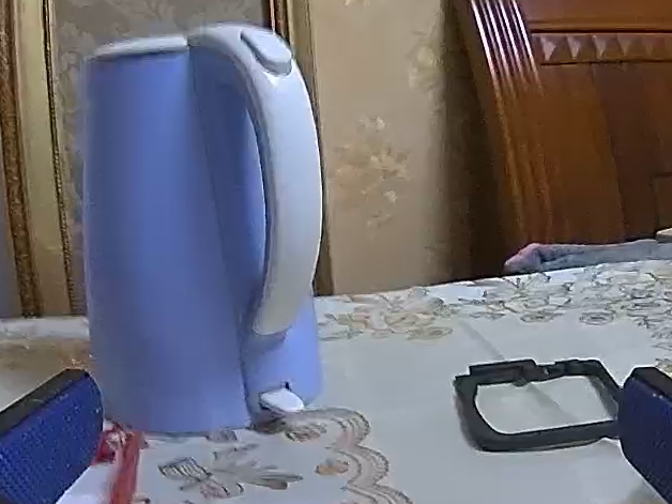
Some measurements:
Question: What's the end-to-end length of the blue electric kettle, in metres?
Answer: roughly 0.231 m

